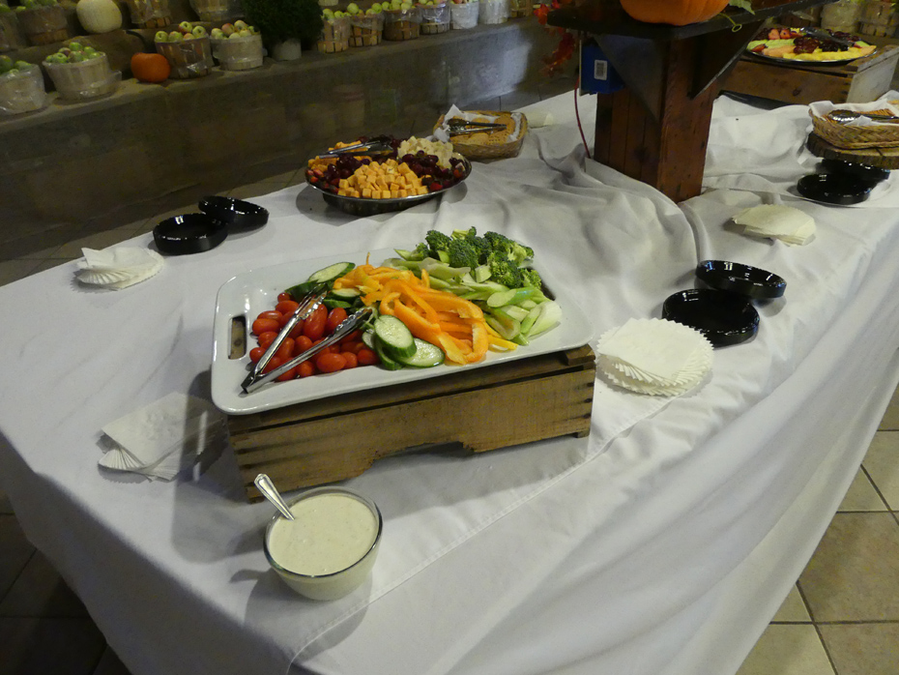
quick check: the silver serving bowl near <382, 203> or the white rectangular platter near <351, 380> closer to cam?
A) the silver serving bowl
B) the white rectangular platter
B)
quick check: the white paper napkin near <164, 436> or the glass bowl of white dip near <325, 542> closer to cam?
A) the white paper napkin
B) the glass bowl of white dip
B)
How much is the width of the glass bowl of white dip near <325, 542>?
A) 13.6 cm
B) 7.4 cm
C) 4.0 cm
A)
